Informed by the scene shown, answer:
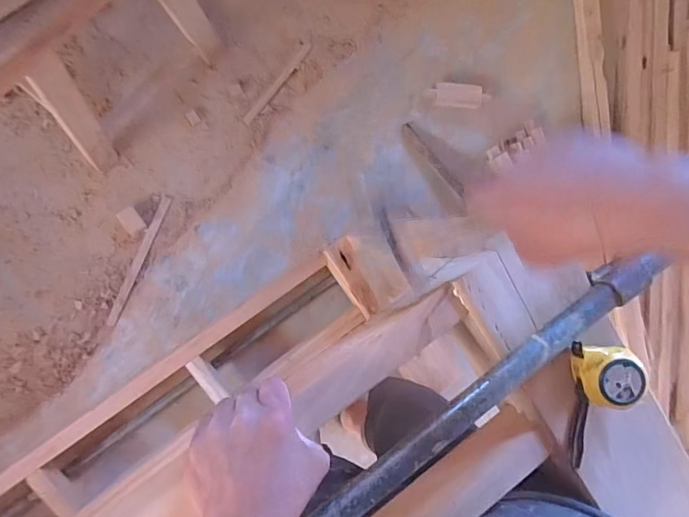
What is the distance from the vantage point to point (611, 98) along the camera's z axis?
1.32 metres

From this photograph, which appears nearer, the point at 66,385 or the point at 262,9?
the point at 66,385

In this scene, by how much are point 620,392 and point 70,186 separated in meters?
1.21

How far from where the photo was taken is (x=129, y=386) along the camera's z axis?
104.3 centimetres

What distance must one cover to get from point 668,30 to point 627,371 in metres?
1.33

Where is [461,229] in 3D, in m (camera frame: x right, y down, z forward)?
(0.317, -0.079, 1.224)

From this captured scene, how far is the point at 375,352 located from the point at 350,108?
0.89m

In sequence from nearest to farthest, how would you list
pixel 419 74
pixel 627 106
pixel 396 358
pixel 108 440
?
pixel 396 358 < pixel 108 440 < pixel 419 74 < pixel 627 106

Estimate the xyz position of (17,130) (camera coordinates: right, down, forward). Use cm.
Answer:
(-79.6, -31.1, 110.0)

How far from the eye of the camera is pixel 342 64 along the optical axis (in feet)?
4.02

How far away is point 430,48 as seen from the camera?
1.19m

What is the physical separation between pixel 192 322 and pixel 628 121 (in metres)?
1.33

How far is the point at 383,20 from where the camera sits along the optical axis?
123.5cm

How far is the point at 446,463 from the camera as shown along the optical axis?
44.5 cm

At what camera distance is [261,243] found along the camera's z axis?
3.720ft

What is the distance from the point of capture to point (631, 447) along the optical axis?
45.1cm

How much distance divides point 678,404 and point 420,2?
4.617 ft

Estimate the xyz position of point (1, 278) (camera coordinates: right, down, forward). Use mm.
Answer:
(-841, 49, 1106)

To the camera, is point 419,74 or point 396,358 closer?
point 396,358

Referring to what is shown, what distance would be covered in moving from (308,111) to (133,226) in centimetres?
54.8

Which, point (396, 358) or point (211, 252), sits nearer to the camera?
point (396, 358)

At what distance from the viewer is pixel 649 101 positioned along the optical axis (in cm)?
128.8

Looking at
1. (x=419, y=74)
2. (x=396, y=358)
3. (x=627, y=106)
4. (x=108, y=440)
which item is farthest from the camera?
(x=627, y=106)
